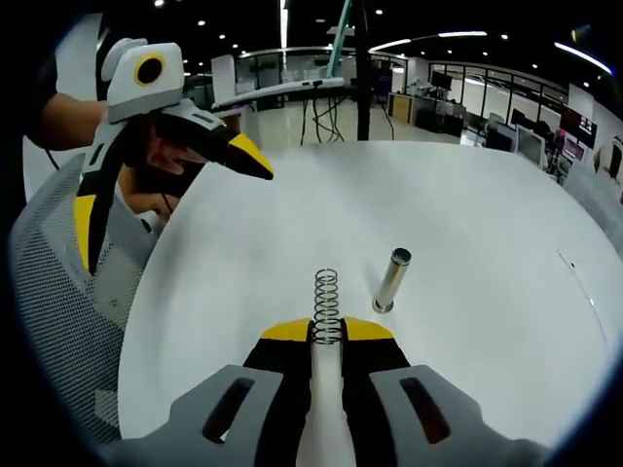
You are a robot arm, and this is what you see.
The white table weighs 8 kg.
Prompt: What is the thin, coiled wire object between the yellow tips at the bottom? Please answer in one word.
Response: Spring

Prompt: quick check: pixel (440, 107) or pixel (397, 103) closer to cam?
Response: Pixel (440, 107).

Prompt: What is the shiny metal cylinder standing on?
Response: The shiny metal cylinder is standing on the white table.

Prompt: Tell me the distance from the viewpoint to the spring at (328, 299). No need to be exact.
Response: About 156 millimetres.

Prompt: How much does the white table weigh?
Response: The white table weighs 8 kg.

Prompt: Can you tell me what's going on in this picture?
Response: A gripper with yellow-tipped fingers holds a coiled spring over a white table with a metal cylinder on it, while a person handles another gripper on the left and an office fills the background.

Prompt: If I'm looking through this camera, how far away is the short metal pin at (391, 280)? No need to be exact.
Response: About 120 millimetres.

